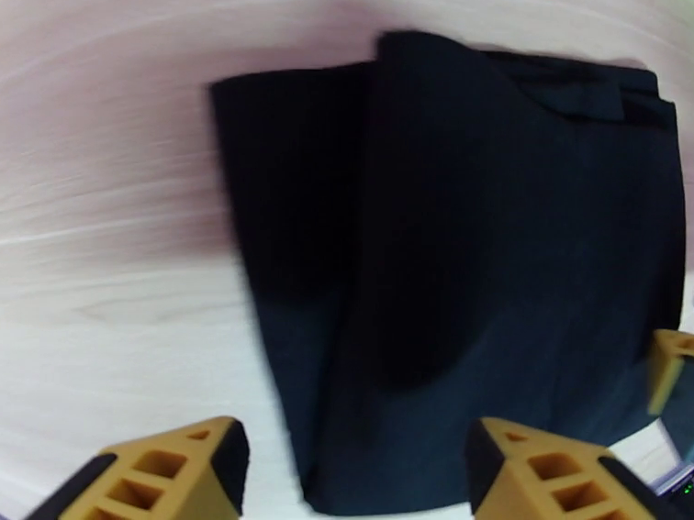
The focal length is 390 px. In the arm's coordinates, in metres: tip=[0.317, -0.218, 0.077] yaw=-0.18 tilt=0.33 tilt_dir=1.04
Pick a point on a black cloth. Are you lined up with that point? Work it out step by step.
Black cloth: at (458, 216)
Where the gripper would land: (339, 345)
Gap right in the image ≈ 0.044 m
Gap up in the image ≈ 0.052 m
Image right, in the arm's axes = (cos(yaw), sin(yaw)) = (cos(-0.18), sin(-0.18)) = (0.984, -0.179)
Image up, in the arm's axes = (-sin(yaw), cos(yaw)) = (0.179, 0.984)
Move = gap right × image right + gap up × image up = 0.044 × (0.984, -0.179) + 0.052 × (0.179, 0.984) = (0.053, 0.043) m
Target = tip + move = (0.317, -0.218) + (0.053, 0.043) = (0.370, -0.175) m
Length of the move = √(0.053² + 0.043²) = 0.068 m
Lined up (within 0.02 m)? 0.068 ≥ 0.02, so no
